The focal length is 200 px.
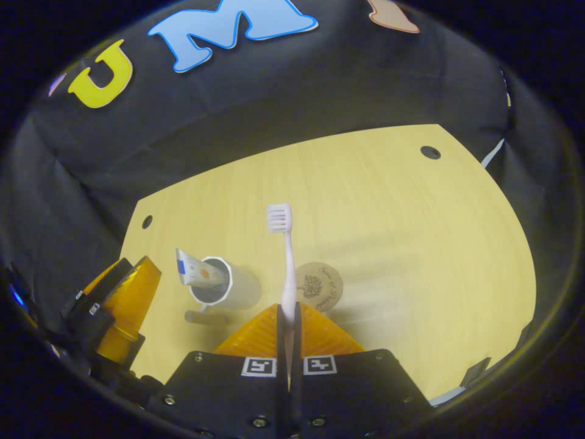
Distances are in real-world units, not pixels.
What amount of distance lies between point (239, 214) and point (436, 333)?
510 mm

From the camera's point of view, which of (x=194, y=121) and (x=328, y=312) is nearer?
(x=328, y=312)

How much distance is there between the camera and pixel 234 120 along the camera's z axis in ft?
1.512

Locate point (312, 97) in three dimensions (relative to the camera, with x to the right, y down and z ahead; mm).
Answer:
(54, -349, 416)

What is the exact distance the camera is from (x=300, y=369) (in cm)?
5.8

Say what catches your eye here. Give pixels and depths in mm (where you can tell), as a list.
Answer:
- slim toothbrush [286,256]
- round engraved coaster [319,287]: 331 mm
- tabletop [385,219]: 361 mm

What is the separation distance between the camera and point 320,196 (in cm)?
44.7

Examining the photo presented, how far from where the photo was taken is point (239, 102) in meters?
0.408

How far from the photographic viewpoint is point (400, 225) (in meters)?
0.342

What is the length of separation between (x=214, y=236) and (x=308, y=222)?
0.234m

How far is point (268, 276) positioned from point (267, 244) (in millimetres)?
79

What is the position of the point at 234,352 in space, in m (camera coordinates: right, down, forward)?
(-0.028, 0.072, 0.074)

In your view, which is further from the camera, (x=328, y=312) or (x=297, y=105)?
(x=297, y=105)

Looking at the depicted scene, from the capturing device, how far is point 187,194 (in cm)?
59.9

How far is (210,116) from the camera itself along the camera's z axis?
43.3cm

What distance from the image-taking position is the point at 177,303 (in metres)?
0.391

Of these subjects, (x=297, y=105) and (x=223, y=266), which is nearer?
(x=223, y=266)

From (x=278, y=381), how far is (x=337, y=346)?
0.134 feet
